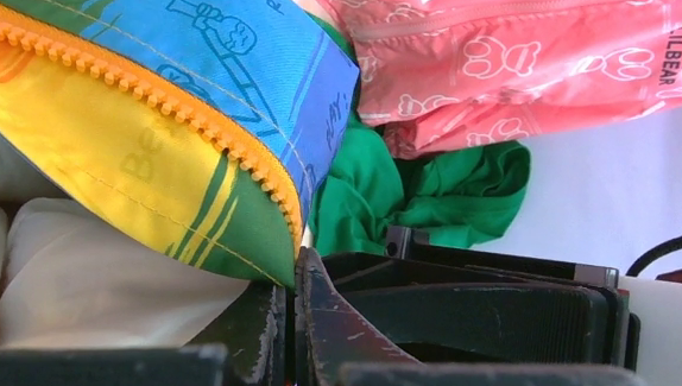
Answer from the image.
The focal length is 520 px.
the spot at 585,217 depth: 64.2 centimetres
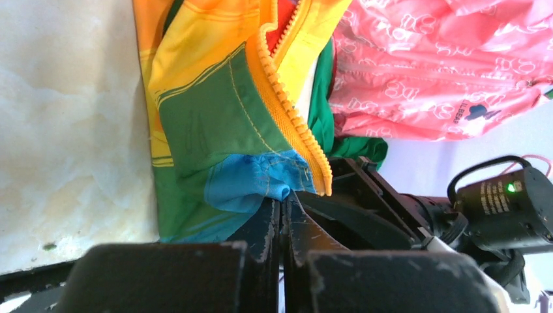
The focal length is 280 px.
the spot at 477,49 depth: 51.3 centimetres
